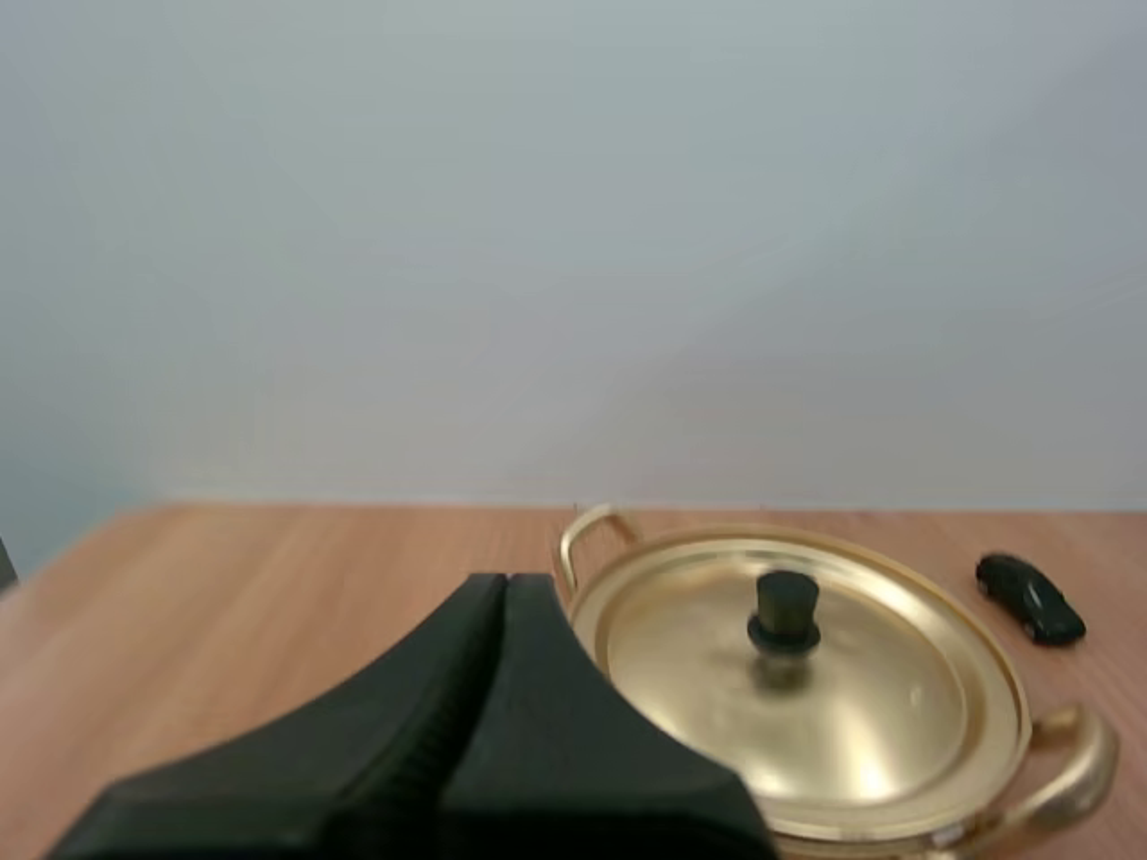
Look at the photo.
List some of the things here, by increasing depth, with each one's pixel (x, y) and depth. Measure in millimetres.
gold metal pot: [864, 712]; 235 mm
black plastic object: [784, 624]; 252 mm
black plastic object: [1022, 588]; 392 mm

